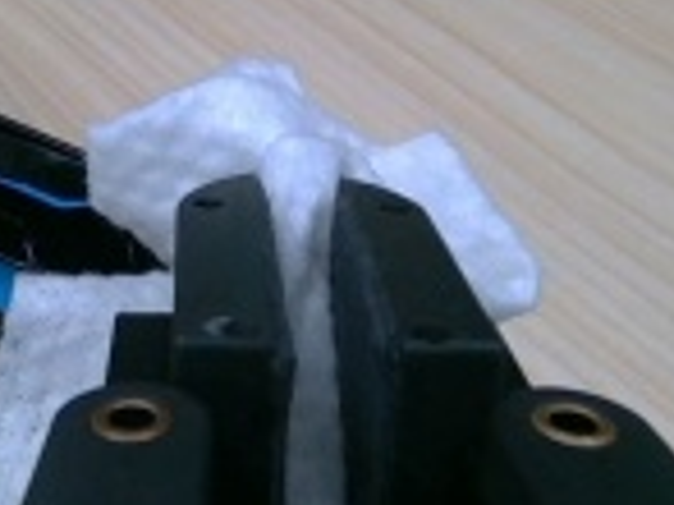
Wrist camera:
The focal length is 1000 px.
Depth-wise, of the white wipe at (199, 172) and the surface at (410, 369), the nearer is the surface at (410, 369).
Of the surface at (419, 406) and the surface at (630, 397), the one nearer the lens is the surface at (419, 406).
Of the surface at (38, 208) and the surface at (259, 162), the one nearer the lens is the surface at (259, 162).
